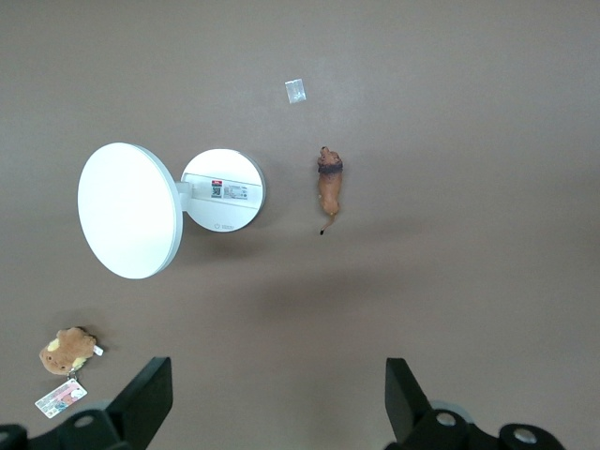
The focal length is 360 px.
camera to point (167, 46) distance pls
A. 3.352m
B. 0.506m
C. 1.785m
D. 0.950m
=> B
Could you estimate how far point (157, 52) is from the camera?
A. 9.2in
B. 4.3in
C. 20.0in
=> C
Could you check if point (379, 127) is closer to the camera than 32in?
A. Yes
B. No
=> A
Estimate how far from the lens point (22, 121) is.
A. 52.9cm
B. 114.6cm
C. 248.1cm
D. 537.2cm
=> A
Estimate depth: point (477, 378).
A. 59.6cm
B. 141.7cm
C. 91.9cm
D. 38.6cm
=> A
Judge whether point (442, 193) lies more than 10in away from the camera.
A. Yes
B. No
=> A
